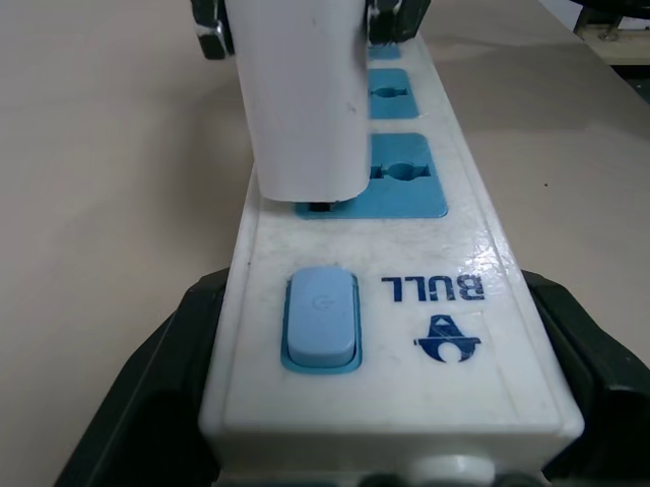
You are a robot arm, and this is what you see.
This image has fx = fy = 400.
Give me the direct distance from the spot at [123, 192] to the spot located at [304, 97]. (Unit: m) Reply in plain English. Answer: A straight line from the spot at [123, 192] to the spot located at [304, 97] would be 0.102 meters long.
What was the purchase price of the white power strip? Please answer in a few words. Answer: Cannot be determined from the photo.
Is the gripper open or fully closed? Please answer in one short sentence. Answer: The gripper is at least partly open, as its black jaws are apart.
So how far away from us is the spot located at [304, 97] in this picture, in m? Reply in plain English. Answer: From the viewpoint of this photo, the spot located at [304, 97] is 0.061 meters away.
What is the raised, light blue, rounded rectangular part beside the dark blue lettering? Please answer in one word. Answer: Switch
